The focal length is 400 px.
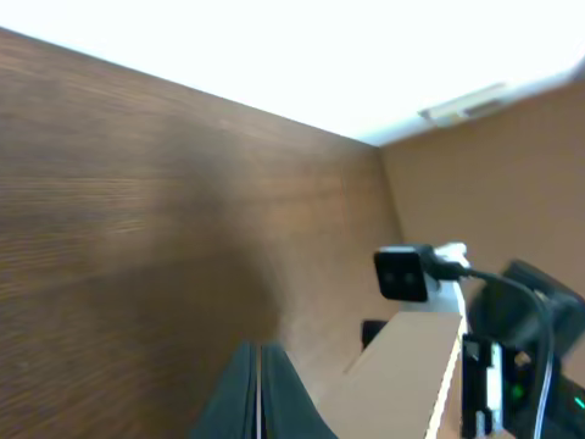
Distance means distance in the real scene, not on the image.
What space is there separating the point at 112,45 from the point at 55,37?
38 mm

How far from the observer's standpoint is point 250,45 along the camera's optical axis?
323 mm

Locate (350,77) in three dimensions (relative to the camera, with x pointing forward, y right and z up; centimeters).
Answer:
(46.3, 6.6, 16.4)

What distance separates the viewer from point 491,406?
0.893 feet

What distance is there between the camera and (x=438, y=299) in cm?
30.9

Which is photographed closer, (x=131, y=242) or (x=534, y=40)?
(x=131, y=242)

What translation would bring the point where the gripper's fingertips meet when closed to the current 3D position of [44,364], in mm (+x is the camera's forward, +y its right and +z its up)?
(92, -115, -38)

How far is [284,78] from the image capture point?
407mm

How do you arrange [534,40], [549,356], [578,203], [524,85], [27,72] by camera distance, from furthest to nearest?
1. [578,203]
2. [524,85]
3. [534,40]
4. [549,356]
5. [27,72]

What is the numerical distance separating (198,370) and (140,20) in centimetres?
23.9

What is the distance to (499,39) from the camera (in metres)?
0.489

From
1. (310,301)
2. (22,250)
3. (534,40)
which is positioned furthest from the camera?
(534,40)

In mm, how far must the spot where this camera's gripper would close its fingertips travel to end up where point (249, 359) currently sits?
15

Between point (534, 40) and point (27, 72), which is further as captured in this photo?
point (534, 40)

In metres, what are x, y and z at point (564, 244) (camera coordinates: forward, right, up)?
(0.775, 0.508, -0.047)

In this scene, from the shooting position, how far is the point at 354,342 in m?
0.522

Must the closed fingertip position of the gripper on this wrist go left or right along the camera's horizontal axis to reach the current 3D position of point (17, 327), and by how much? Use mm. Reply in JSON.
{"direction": "left", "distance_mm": 124}

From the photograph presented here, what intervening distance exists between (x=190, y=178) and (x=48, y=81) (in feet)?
0.406

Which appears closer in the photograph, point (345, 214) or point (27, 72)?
point (27, 72)

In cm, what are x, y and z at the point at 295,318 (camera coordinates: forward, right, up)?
(41.0, 0.2, -10.2)

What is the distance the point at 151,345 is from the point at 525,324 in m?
0.283

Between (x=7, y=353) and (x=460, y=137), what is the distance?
84.6cm

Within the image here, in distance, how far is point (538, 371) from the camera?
31.7 centimetres

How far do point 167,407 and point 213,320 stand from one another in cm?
7.4

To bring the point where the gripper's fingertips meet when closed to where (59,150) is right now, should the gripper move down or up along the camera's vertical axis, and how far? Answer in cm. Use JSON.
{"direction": "up", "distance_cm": 7.5}

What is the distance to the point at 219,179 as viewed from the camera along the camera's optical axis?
13.93 inches

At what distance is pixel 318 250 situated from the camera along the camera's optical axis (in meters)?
0.499
